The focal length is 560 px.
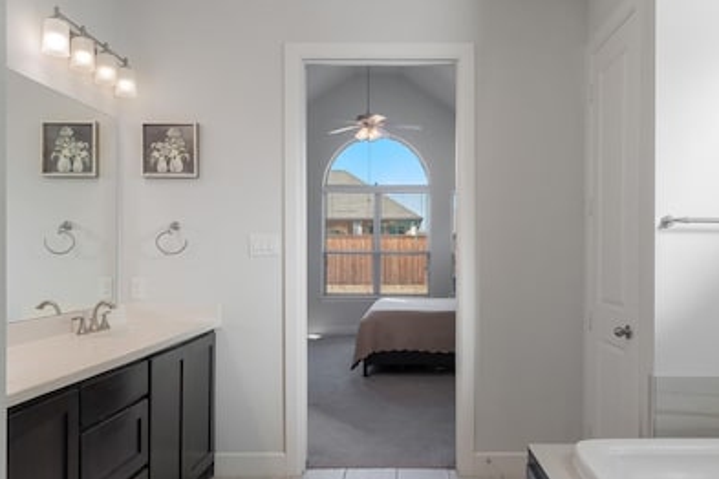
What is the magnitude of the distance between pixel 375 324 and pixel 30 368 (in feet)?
11.9

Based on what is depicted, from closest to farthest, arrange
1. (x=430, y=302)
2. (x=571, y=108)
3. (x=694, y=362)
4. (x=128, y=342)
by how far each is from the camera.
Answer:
(x=694, y=362) < (x=128, y=342) < (x=571, y=108) < (x=430, y=302)

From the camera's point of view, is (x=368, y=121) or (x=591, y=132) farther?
(x=368, y=121)

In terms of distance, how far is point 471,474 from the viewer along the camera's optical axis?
2837 millimetres

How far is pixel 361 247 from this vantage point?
7.92 metres

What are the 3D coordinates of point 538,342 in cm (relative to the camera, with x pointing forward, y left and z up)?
(283, -95, -54)

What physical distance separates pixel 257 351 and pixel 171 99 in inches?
54.9

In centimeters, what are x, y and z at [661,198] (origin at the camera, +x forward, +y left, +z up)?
(197, -113, 15)

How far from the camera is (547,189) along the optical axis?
2.84 meters

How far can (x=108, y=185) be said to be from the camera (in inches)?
117

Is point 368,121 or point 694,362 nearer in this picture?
point 694,362

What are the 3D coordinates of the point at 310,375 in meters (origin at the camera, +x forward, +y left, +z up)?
(5.31, 0.44, -1.29)

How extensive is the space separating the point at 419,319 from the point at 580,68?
2897 mm

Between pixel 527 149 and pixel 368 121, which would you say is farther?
pixel 368 121

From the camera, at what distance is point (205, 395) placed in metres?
2.86

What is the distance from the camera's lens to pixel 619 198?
2.35 m

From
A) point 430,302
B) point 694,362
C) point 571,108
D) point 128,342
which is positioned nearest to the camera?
point 694,362

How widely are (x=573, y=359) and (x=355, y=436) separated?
149cm

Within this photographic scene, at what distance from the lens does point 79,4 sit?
2729 millimetres

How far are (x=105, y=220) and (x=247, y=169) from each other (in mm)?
735

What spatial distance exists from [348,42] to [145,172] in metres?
1.25

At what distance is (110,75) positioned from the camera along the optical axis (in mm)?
2849

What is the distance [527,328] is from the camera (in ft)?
9.33
